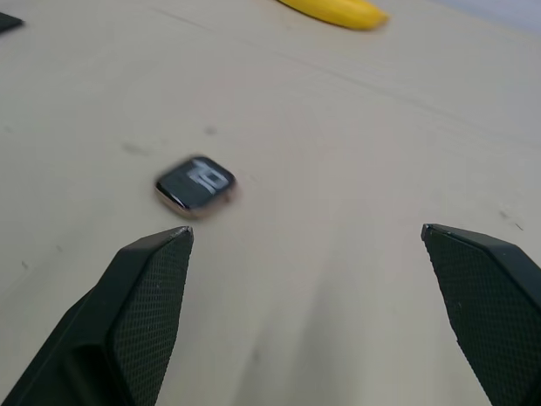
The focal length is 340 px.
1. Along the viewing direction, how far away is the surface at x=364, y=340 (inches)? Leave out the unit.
6
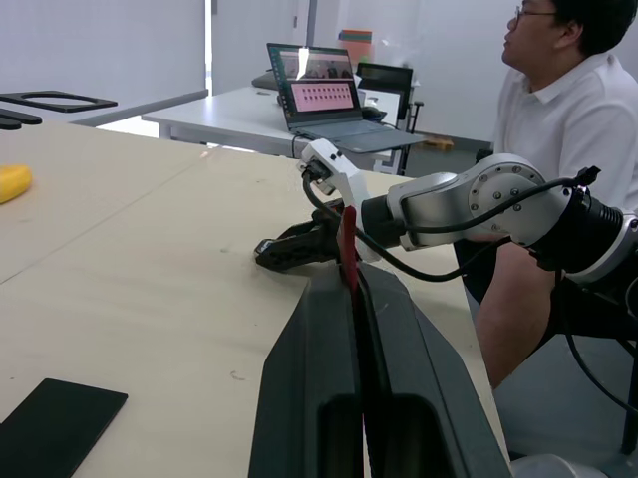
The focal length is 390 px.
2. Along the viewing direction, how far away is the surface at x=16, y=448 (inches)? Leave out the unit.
8
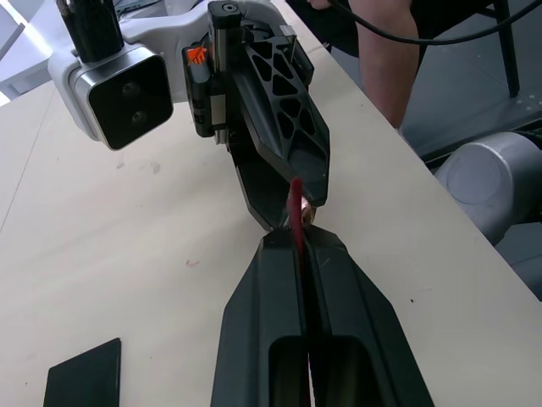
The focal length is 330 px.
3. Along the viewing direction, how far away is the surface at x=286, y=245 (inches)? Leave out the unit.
3
